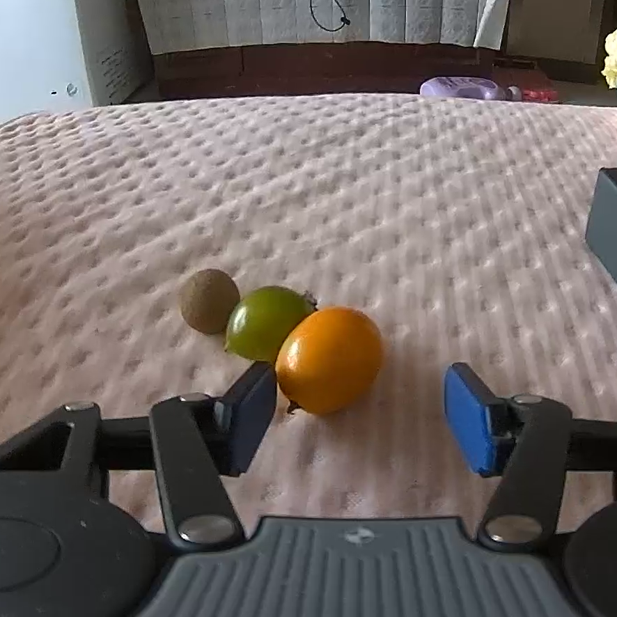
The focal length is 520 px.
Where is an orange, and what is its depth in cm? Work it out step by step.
Location: (329, 358)
Edges: (289, 400), (370, 319)
Size in pixels = sqrt((370 - 289)**2 + (400 - 319)**2) = 115 px
Physical size ~ 3.8 cm
Depth = focal length * physical size / size in pixels = 520 * 3.8 / 115 = 17.2 cm
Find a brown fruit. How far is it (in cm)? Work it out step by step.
Location: (209, 295)
Edges: (193, 328), (221, 270)
Size in pixels = sqrt((221 - 193)**2 + (328 - 270)**2) = 64 px
Physical size ~ 2.6 cm
Depth = focal length * physical size / size in pixels = 520 * 2.6 / 64 = 21.1 cm
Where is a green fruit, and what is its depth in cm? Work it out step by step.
Location: (267, 314)
Edges: (238, 355), (289, 289)
Size in pixels = sqrt((289 - 238)**2 + (355 - 289)**2) = 83 px
Physical size ~ 3.0 cm
Depth = focal length * physical size / size in pixels = 520 * 3.0 / 83 = 18.8 cm
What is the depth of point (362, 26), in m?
1.523
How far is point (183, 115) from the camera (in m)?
0.392
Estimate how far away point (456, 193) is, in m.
0.292
